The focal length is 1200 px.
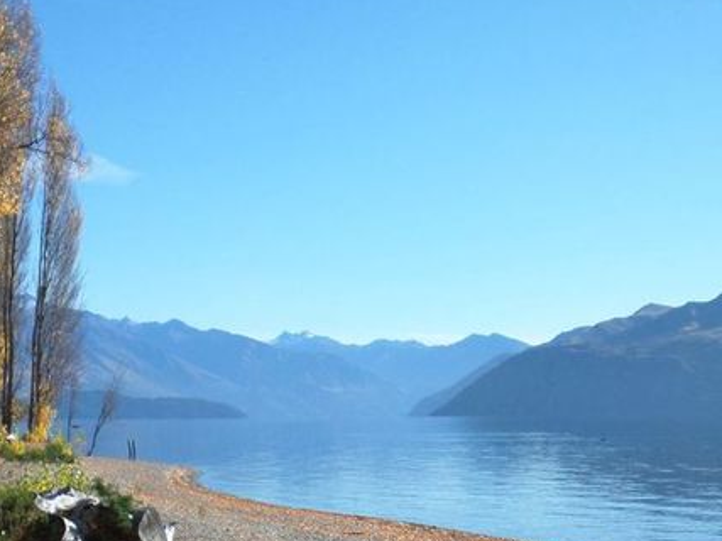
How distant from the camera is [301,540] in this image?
83.2 feet

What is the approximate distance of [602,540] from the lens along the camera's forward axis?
39.0 meters

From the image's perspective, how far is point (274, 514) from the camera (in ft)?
123

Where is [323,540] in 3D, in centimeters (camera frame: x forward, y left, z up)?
(2646, 83, -593)

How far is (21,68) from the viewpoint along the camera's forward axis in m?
26.8

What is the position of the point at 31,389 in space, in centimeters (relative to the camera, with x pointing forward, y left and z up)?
(3910, 1080, -390)

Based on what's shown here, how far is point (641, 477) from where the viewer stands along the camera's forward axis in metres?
71.4

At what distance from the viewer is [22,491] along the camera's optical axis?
1510cm

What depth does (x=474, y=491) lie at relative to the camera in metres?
65.0

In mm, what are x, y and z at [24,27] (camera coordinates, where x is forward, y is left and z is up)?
(29805, 8441, 6081)

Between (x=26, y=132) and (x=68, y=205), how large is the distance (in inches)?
607

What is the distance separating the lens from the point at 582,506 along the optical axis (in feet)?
173

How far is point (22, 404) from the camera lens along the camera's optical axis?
38.2 meters
